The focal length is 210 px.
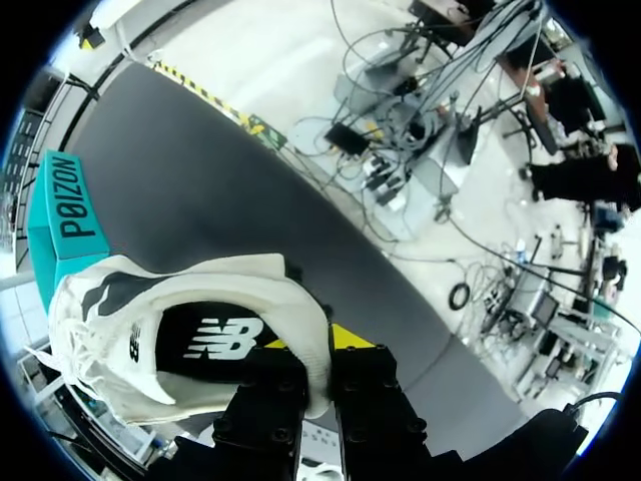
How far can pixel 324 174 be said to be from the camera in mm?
975

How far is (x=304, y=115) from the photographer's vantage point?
953 mm

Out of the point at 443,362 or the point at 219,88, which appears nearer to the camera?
the point at 443,362

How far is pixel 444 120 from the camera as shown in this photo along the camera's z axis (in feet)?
2.65

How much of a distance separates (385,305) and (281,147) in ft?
3.21

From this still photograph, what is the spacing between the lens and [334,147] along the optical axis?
942mm

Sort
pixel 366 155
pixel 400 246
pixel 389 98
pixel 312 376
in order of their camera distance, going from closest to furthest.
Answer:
pixel 312 376 → pixel 389 98 → pixel 366 155 → pixel 400 246

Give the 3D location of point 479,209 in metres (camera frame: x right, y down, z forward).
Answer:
(1.080, -0.246, 1.142)

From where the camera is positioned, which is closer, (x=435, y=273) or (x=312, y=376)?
(x=312, y=376)

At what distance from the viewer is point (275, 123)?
1.01m

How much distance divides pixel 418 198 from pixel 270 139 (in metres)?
0.85

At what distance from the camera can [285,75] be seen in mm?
1004

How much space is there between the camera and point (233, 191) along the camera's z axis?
30.4cm

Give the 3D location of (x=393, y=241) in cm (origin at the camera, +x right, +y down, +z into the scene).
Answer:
(38.4, -2.6, 109.3)

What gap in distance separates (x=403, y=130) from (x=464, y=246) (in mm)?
819

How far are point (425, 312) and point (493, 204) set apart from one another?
1.41 m

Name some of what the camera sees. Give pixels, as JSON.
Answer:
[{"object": "shoe", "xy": [180, 341]}]

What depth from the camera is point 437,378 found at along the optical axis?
35.7cm
